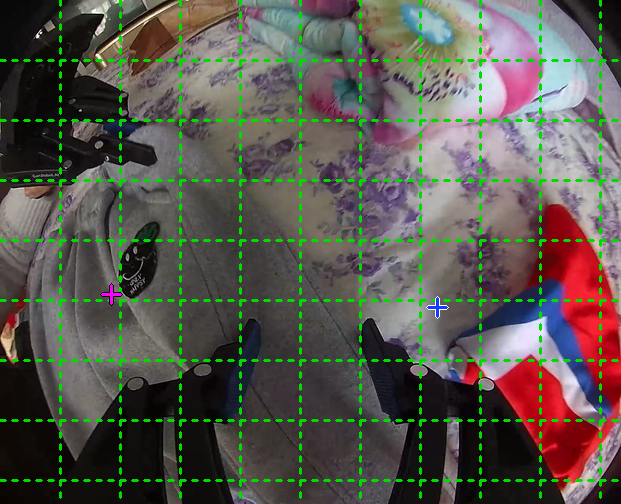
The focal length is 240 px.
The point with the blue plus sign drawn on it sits 132 millimetres from the camera.
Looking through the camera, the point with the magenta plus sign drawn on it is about 130 millimetres away.
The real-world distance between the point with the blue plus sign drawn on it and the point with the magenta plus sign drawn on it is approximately 226 millimetres.
